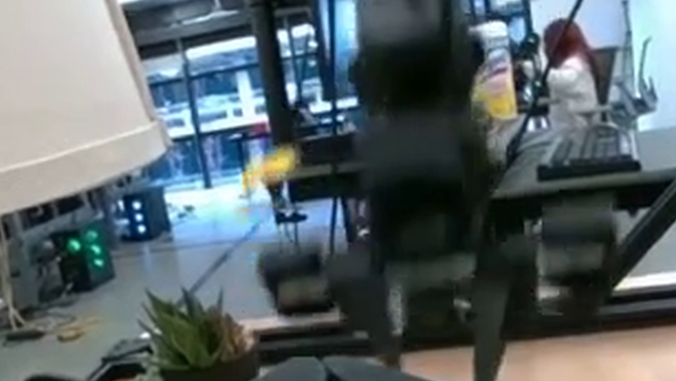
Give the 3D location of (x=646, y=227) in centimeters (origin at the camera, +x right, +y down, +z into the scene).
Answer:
(29.1, 3.8, 72.2)

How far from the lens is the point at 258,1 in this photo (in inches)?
56.56

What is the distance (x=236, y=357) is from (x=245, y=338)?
25 millimetres

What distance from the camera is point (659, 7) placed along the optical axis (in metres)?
4.181

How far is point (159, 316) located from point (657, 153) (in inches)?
38.54

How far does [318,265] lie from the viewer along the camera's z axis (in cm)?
38.4

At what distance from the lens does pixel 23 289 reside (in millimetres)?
4004

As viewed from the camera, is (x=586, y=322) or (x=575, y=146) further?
(x=575, y=146)

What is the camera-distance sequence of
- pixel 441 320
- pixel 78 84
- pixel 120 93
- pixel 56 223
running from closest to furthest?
1. pixel 78 84
2. pixel 120 93
3. pixel 441 320
4. pixel 56 223

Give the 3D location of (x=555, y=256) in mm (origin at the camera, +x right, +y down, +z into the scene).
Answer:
(110, 35, 382)

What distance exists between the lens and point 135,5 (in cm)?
477.1

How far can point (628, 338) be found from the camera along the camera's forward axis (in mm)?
708

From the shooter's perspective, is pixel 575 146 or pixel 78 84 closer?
pixel 78 84

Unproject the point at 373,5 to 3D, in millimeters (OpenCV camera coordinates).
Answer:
(17, -95, 386)

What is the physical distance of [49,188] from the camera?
255mm

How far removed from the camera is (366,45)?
1.263 feet

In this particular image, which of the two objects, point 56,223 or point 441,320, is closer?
point 441,320

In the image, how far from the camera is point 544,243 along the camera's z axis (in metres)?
0.376

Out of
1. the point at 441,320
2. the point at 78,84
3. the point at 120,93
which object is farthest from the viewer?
the point at 441,320

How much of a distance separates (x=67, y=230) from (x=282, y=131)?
11.028 feet

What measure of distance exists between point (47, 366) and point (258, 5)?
243.2cm

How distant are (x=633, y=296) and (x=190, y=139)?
4093mm

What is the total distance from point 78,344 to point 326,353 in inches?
118.99
